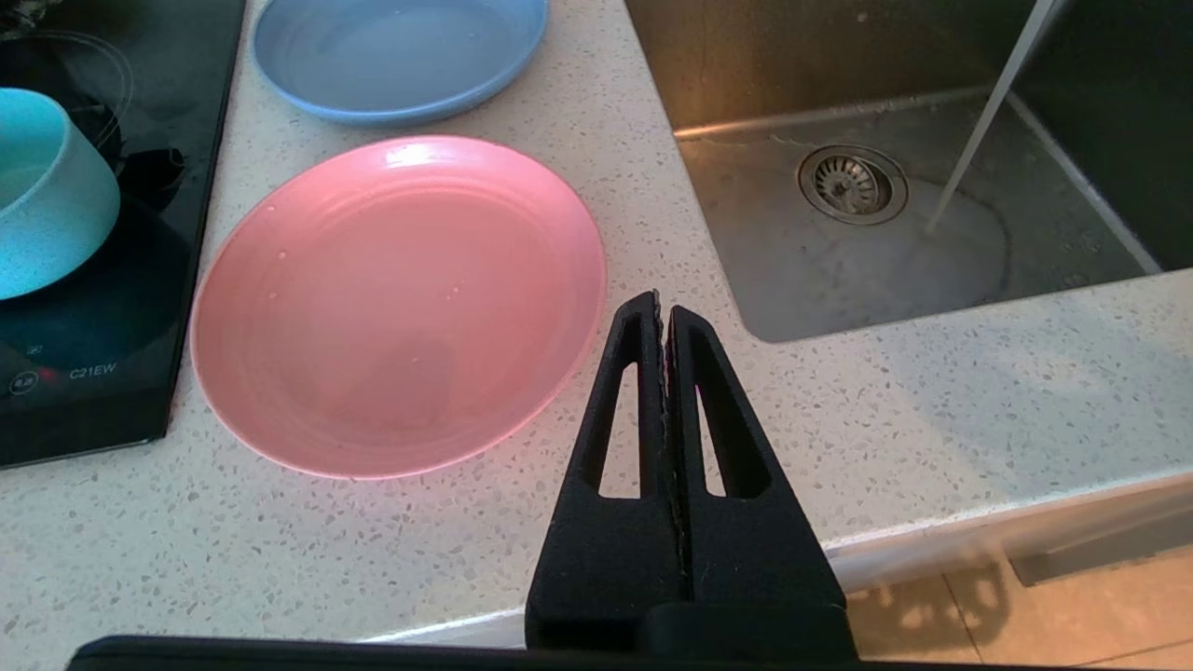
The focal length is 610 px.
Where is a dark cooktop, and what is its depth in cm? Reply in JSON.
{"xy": [130, 59], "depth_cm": 42.5}
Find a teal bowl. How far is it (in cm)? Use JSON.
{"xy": [60, 192], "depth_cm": 29.2}
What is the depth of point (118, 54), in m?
0.43
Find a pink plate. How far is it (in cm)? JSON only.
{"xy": [399, 304], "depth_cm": 31.5}
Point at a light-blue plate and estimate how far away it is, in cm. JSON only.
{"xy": [375, 61], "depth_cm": 42.3}
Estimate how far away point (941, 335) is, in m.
0.32
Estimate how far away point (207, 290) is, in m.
0.29
